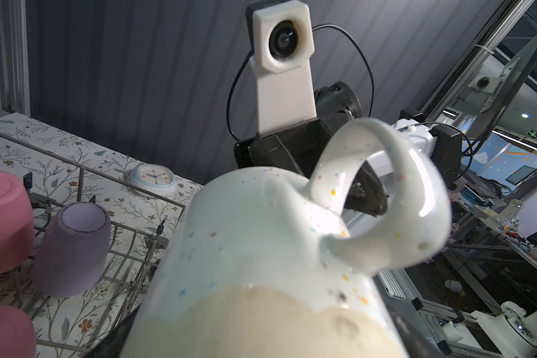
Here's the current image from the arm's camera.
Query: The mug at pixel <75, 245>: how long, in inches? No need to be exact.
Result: 5 in
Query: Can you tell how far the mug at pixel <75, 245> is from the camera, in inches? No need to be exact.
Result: 10 in
